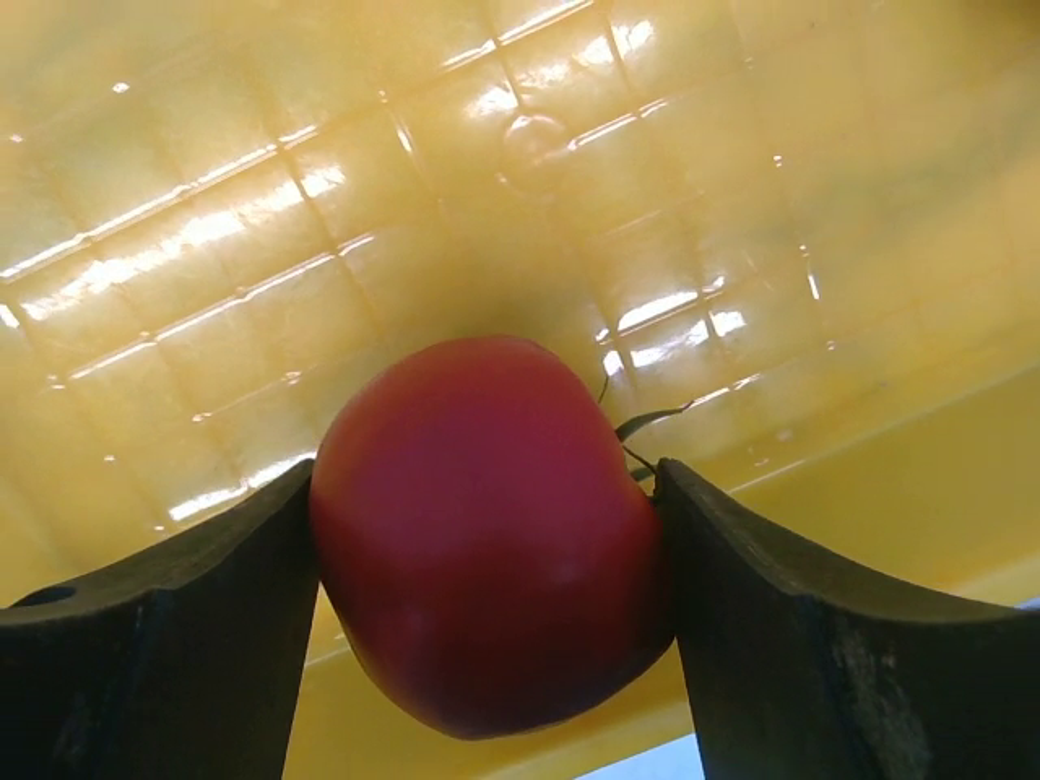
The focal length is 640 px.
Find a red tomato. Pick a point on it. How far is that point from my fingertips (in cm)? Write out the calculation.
Where the fingertips would meet: at (498, 478), depth ≈ 14.9 cm
Red tomato: at (489, 535), depth ≈ 10.6 cm
Forward = object depth - fingertip depth = 10.6 - 14.9 = -4.3 cm
Right of the fingertips ≈ 0.0 cm
Down from the fingertips ≈ 0.4 cm
Distance = √(forward² + right² + down²) = √((-4.3)² + 0.0² + 0.4²) = 4.3 cm
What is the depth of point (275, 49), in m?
0.145
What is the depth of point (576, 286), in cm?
16.6
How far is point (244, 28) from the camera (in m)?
0.143
